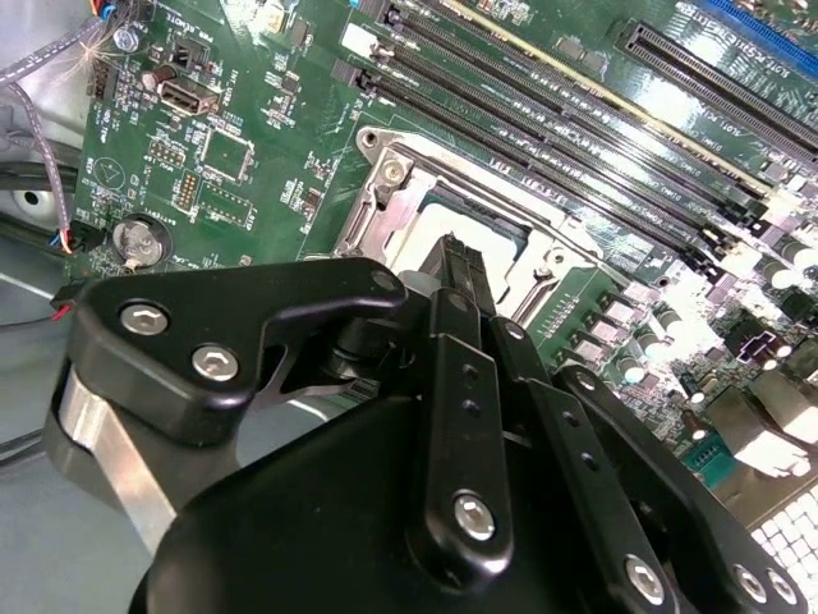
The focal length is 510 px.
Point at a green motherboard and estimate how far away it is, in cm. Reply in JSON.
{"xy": [646, 124], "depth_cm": 16.9}
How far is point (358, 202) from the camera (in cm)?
18.6
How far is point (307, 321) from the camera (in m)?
0.097
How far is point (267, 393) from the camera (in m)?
0.098
